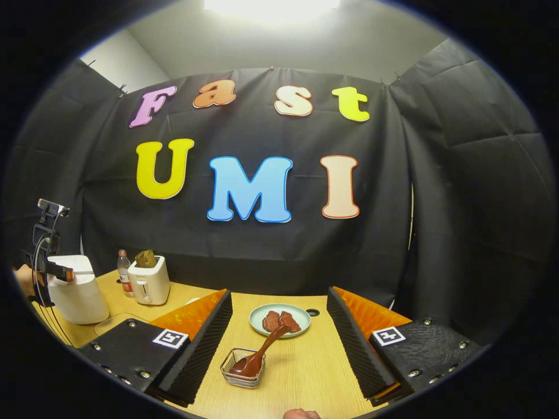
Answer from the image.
The wooden spoon near [261, 351] is it farther from camera than the spot at pixel [406, 174]? (Y/N) N.
Depth estimate for the spot at pixel [175, 326], please. In centimetres, please. Approx. 7 cm.
Depth of the spot at pixel [304, 280] from the viewer? In centimetres, please. Approx. 75 cm.
